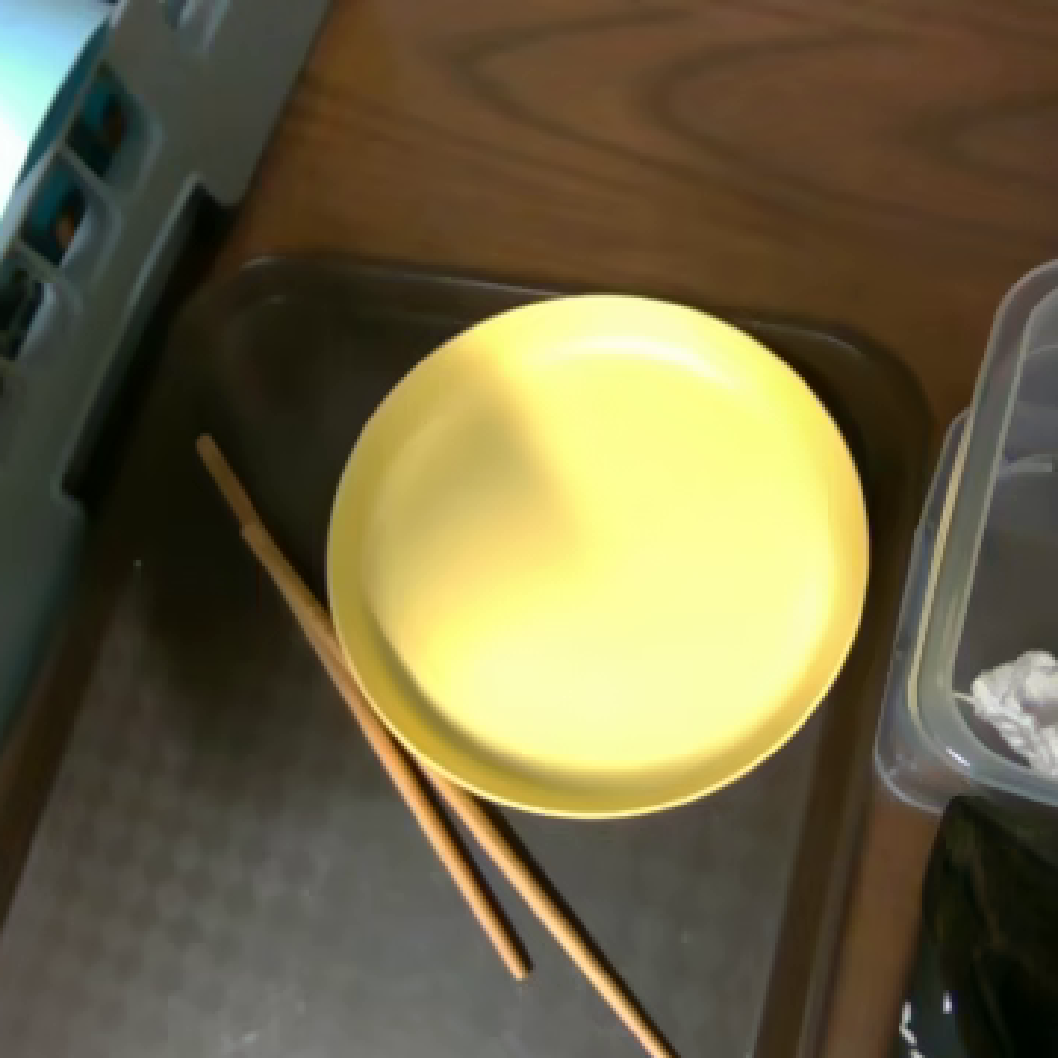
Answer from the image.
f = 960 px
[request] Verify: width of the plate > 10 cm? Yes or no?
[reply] Yes
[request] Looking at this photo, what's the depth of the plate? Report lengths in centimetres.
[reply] The plate sits about 34.9 cm away.
